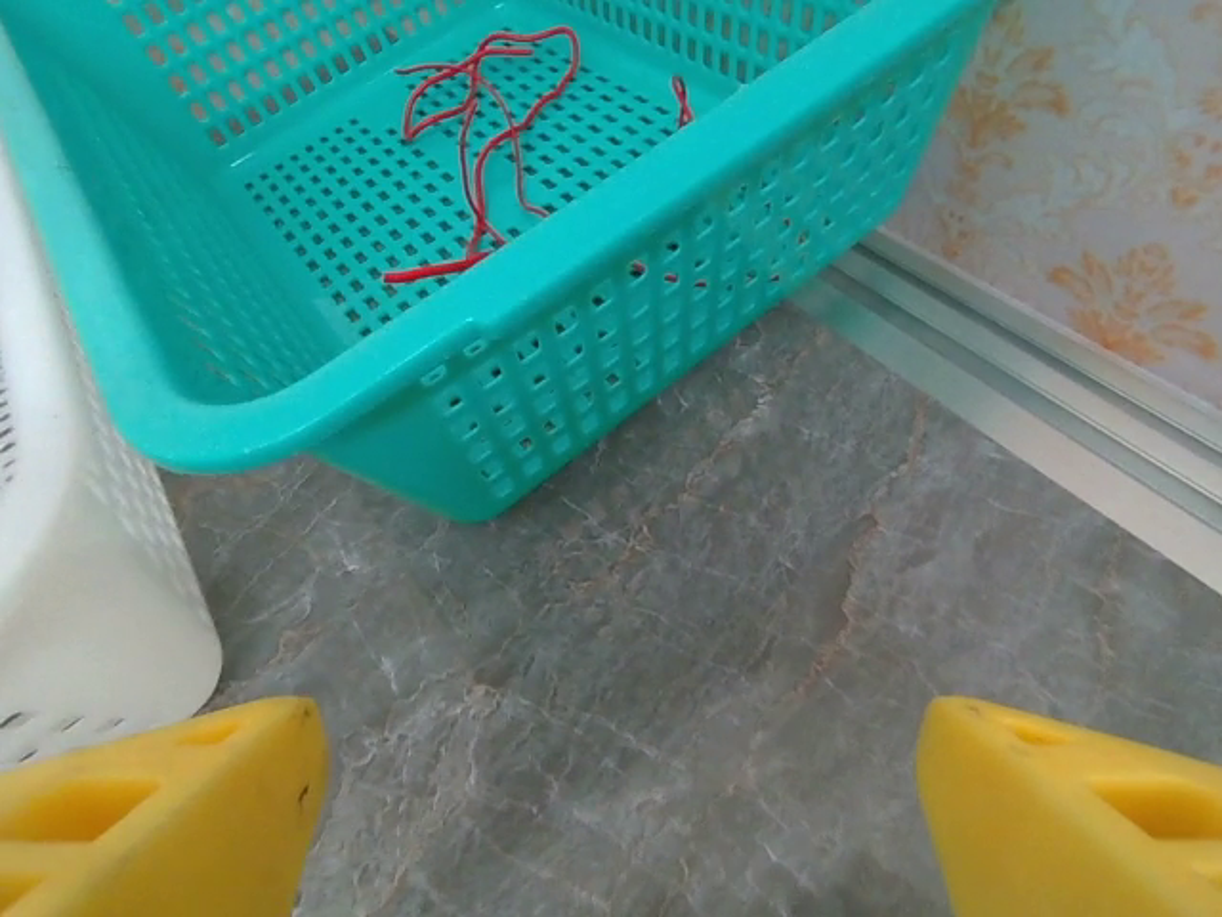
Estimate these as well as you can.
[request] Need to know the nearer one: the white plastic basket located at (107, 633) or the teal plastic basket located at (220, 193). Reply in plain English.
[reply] Of the two, the white plastic basket located at (107, 633) and the teal plastic basket located at (220, 193), the one nearest the camera is the white plastic basket.
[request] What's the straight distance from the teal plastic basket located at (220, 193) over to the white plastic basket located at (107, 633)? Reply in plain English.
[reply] The distance from the teal plastic basket located at (220, 193) to the white plastic basket located at (107, 633) is 10.9 in.
